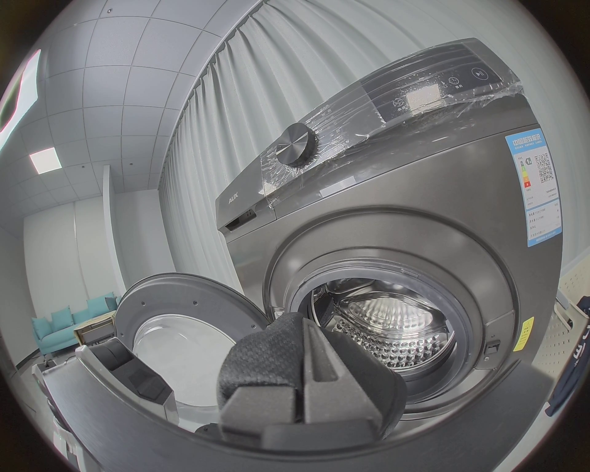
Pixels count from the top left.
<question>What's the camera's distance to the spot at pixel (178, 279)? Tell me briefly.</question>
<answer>Depth: 11.1 inches.</answer>
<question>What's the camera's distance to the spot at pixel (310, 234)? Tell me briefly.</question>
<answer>Depth: 9.4 inches.</answer>
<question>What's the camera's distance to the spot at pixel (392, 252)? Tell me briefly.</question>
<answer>Depth: 6.8 inches.</answer>
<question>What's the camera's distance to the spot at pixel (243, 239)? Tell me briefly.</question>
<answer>Depth: 13.3 inches.</answer>
